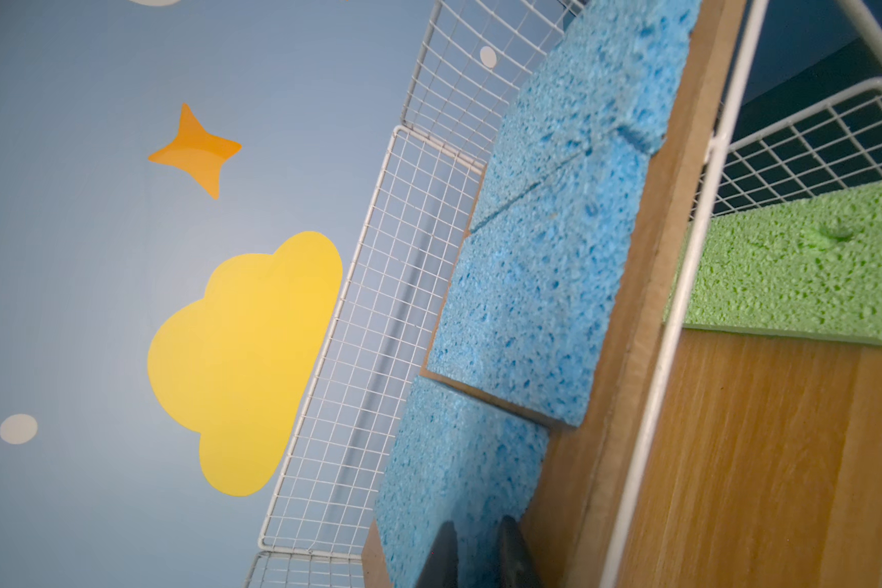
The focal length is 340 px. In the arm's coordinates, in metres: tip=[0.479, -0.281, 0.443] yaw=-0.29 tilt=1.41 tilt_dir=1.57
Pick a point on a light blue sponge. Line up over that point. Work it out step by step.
Light blue sponge: at (603, 85)
Going straight down, the gripper lands at: (477, 541)
Error right in the image ≈ 0.089 m
Error up in the image ≈ 0.098 m
Image right, in the arm's axes = (cos(yaw), sin(yaw)) = (cos(-0.29), sin(-0.29)) = (0.958, -0.286)
Image up, in the arm's axes = (-sin(yaw), cos(yaw)) = (0.286, 0.958)
Move = error right · image right + error up · image up = 0.089 · (0.958, -0.286) + 0.098 · (0.286, 0.958) = (0.113, 0.068) m
New position = tip + move = (0.479, -0.281) + (0.113, 0.068) = (0.592, -0.213) m
Distance to move = √(0.113² + 0.068²) = 0.132 m
Lined up to begin with (within 0.02 m)? 0.132 ≥ 0.02, so no
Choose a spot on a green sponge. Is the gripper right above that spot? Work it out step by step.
Green sponge: at (807, 266)
Going straight down, the gripper lands at: (477, 541)
Error right in the image ≈ 0.086 m
Error up in the image ≈ 0.120 m
Image right, in the arm's axes = (cos(yaw), sin(yaw)) = (cos(-0.29), sin(-0.29)) = (0.958, -0.286)
Image up, in the arm's axes = (-sin(yaw), cos(yaw)) = (0.286, 0.958)
Move = error right · image right + error up · image up = 0.086 · (0.958, -0.286) + 0.120 · (0.286, 0.958) = (0.117, 0.090) m
New position = tip + move = (0.479, -0.281) + (0.117, 0.090) = (0.596, -0.191) m
Distance to move = √(0.117² + 0.090²) = 0.148 m
Lined up (within 0.02 m)? 0.148 ≥ 0.02, so no
